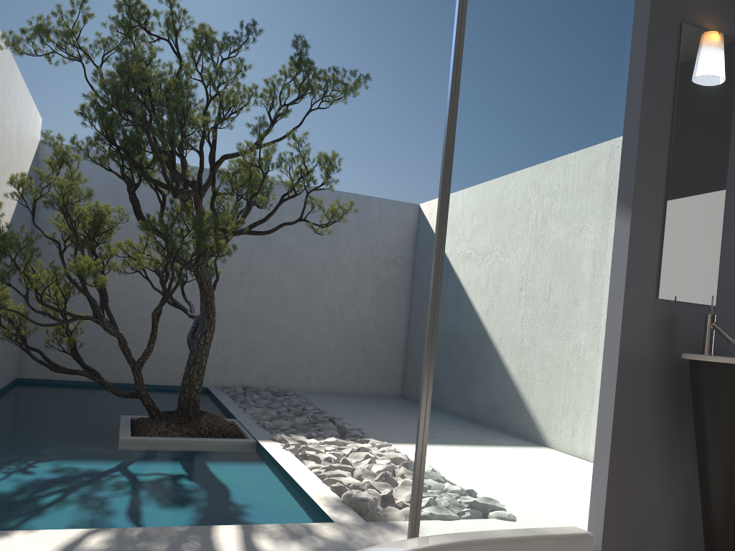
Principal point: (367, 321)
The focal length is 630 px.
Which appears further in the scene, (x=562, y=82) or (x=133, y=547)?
(x=562, y=82)

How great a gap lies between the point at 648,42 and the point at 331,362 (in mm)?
6310

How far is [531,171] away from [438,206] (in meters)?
0.49

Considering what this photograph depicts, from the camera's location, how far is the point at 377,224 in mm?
8819

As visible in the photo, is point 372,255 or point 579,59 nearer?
point 579,59

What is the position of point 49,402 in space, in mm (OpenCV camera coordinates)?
(-3054, 780, 6092)

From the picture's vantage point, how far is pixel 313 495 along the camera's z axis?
354 centimetres

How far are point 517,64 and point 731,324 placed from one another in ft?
5.31

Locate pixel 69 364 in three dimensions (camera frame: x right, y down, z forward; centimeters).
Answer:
(-351, 51, 749)

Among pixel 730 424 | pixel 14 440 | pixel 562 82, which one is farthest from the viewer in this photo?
pixel 14 440

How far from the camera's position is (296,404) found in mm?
7064

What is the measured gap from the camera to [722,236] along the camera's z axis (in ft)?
9.97

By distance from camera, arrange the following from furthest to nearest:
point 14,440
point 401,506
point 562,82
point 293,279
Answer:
1. point 293,279
2. point 14,440
3. point 401,506
4. point 562,82

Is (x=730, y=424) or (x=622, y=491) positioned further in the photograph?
(x=622, y=491)

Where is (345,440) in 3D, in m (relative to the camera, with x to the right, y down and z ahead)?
(-0.18, 0.97, 5.21)

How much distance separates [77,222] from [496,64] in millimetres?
3494

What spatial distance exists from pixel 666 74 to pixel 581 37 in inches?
16.9

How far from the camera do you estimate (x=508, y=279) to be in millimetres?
2759

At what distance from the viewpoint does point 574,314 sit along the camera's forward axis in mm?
2887

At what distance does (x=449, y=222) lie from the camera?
2.65 metres

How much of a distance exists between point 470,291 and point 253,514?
1.62 metres

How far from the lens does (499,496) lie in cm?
277

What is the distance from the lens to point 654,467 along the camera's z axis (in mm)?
2927
